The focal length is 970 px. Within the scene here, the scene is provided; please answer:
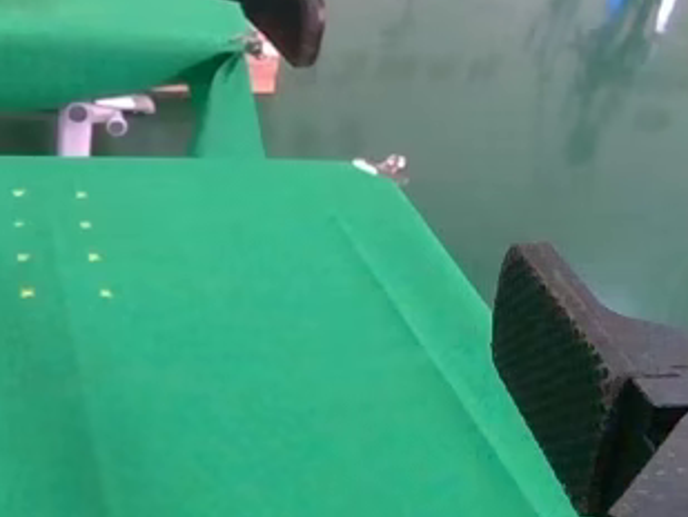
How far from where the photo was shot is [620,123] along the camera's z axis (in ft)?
8.984

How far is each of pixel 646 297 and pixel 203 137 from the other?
1.013 meters

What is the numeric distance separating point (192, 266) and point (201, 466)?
27.0cm

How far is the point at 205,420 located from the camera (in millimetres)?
782

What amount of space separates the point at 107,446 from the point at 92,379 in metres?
0.079

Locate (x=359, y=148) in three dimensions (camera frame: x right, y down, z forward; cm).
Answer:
(2.6, -27.1, 243.1)

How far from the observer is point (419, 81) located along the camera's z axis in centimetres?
279.2

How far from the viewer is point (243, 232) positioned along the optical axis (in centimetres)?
102.8

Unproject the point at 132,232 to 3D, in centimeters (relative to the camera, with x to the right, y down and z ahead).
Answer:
(-22.1, -2.7, 99.5)

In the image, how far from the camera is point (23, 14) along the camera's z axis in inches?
56.52

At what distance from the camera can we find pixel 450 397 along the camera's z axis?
859 millimetres

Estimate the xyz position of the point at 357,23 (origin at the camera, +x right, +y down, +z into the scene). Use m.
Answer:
(0.029, -0.738, 3.100)

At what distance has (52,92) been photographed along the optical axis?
1.426 meters

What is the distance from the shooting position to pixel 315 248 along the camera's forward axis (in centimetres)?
102.2

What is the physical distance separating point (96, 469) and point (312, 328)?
0.265 meters

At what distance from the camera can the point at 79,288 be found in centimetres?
89.8
